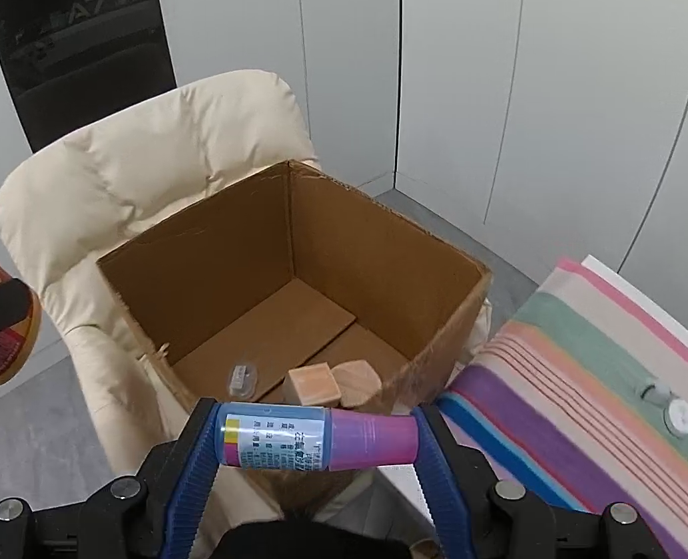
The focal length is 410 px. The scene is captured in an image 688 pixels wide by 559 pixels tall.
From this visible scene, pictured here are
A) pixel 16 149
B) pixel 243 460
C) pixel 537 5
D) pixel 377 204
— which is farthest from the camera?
pixel 537 5

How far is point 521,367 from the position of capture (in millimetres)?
489

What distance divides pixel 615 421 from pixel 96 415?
618mm

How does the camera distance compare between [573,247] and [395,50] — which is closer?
[573,247]

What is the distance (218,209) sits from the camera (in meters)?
0.458

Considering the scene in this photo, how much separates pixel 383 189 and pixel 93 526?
1572 millimetres

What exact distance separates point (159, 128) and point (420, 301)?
1.453ft

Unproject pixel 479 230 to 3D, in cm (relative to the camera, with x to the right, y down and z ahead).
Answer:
(45.7, -16.8, 133.3)

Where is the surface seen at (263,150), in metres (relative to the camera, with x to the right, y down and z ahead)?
(-0.124, -0.205, 0.616)

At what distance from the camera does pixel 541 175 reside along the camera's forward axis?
40.53 inches

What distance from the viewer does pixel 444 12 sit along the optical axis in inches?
38.94

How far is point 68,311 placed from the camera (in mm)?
452

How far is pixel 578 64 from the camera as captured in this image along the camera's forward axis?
2.531 feet

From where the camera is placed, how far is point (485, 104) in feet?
3.488

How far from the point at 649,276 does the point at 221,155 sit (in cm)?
103.9

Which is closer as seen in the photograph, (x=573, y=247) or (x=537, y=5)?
(x=537, y=5)

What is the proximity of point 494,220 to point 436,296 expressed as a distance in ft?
3.035

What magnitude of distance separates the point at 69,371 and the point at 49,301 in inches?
28.42

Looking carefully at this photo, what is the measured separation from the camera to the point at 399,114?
1363 millimetres

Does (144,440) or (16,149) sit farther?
(16,149)

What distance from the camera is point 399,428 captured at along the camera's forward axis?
10.2 centimetres

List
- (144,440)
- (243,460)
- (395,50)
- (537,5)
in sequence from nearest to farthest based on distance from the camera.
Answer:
1. (243,460)
2. (144,440)
3. (537,5)
4. (395,50)

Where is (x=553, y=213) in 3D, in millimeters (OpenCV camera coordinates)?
(595, -194, 1053)
